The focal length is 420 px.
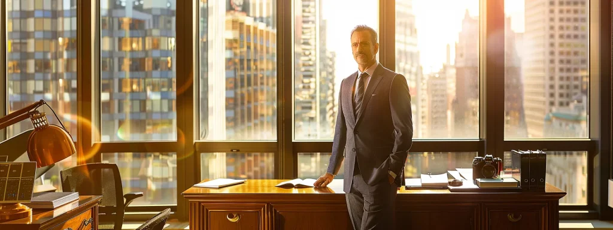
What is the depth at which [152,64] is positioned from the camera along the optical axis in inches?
156

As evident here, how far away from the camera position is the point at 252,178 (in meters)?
3.99

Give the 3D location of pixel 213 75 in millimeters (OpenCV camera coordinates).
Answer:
(-873, -373, 3973)

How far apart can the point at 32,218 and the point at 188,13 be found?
2341 millimetres

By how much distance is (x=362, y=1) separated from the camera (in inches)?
154

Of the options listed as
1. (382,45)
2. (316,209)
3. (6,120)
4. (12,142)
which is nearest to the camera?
(6,120)

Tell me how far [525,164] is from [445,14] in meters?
1.73

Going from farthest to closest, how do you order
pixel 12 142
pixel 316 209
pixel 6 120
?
pixel 12 142
pixel 316 209
pixel 6 120

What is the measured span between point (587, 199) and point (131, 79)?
14.3ft

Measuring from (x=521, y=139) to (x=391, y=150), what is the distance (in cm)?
207

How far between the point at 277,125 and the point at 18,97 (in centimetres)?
248

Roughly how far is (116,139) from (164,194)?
0.69m

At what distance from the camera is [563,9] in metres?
3.85

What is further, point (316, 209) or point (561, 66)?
point (561, 66)

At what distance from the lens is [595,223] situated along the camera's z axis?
3756 mm

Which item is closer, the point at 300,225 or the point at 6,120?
the point at 6,120

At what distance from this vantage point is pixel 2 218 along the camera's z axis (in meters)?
2.00

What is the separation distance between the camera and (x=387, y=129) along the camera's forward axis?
2426mm

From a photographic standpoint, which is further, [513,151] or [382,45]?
[382,45]

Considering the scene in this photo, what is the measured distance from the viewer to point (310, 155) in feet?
13.0

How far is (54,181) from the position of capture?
4043mm

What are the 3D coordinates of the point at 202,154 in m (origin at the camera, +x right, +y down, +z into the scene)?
(-0.98, 0.37, 3.98)

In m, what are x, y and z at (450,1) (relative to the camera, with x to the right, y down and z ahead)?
(1.32, -1.04, 3.89)
